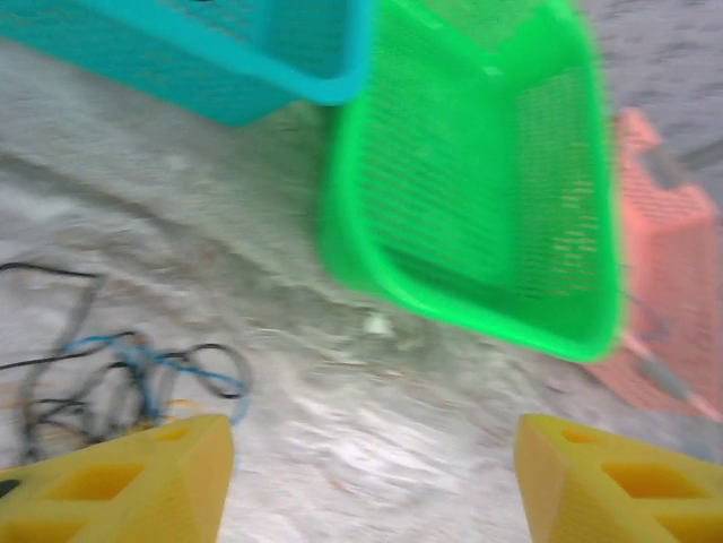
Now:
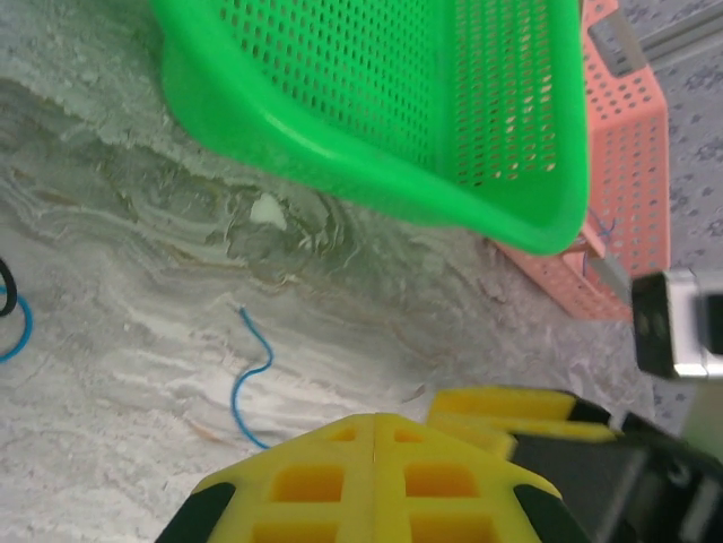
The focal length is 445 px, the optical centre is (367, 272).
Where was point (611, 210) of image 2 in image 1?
[665, 309]
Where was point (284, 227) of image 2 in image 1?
[389, 336]
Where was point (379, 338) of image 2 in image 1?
[455, 420]
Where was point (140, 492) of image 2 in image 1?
[298, 519]
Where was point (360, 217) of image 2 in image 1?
[442, 327]
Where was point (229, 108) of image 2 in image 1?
[377, 287]
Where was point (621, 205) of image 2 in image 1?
[674, 304]
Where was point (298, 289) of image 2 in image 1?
[398, 380]
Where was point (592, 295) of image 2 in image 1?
[644, 389]
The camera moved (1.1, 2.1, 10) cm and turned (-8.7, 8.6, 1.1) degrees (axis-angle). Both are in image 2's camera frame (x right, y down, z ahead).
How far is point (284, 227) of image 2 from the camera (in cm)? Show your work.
Same point in image 1: (389, 336)
Lens distortion: small
With the camera's turn undone = (389, 336) rotated by (8.7, -8.6, -1.1) degrees = (323, 268)
Disparity in y = 268 - 227 = 41 px
Pixels from centre = 268 - 272 = -4 px
Depth = (focal length * move down - pixels from centre * move ahead) / disparity = (445 * 2.1 - (-4) * 10) / 41 = (934.5 - (-40)) / 41 = 974.5 / 41 = 23.8 cm
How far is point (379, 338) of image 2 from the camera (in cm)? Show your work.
Same point in image 1: (455, 420)
Lens distortion: small
With the camera's turn undone = (455, 420) rotated by (8.7, -8.6, -1.1) degrees = (387, 345)
Disparity in x = 387 - 379 = 8 px, too small to triangulate
Depth by eye ≈ 27.5 cm
